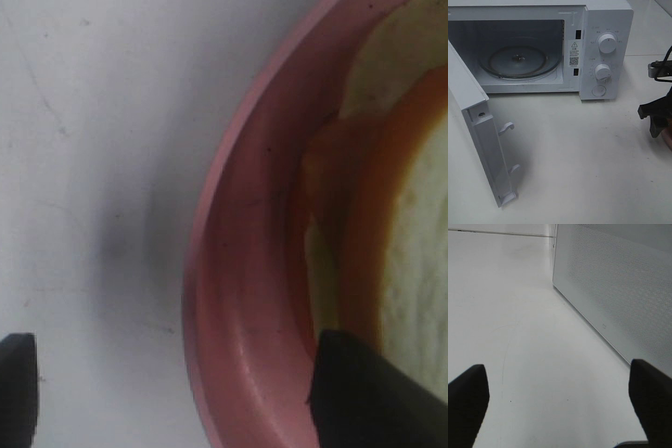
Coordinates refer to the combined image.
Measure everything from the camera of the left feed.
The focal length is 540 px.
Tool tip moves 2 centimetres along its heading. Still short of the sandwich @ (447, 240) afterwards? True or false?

False

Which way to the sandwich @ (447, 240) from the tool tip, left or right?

Right

